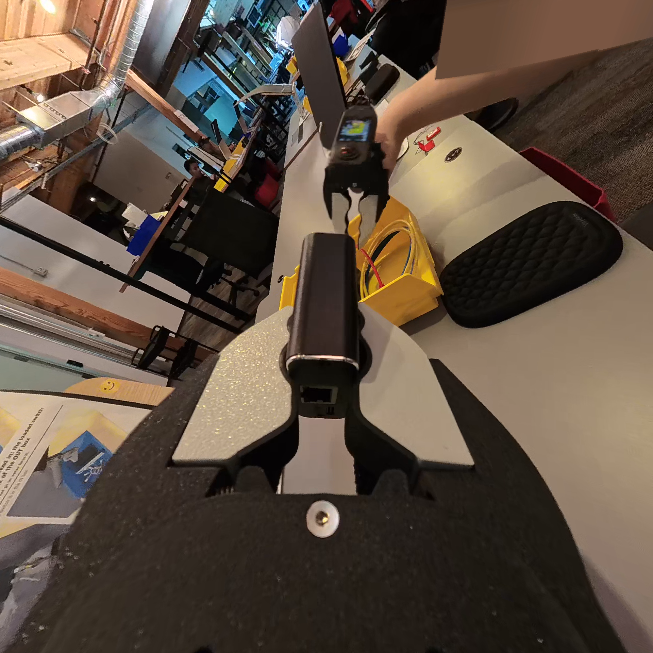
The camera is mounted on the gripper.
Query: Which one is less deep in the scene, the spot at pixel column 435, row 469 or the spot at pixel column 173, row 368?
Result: the spot at pixel column 435, row 469
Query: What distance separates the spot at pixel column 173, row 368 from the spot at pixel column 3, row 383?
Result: 7.1 ft
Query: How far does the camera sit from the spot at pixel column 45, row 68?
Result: 11.8 ft
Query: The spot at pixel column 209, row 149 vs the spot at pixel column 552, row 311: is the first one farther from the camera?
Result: yes
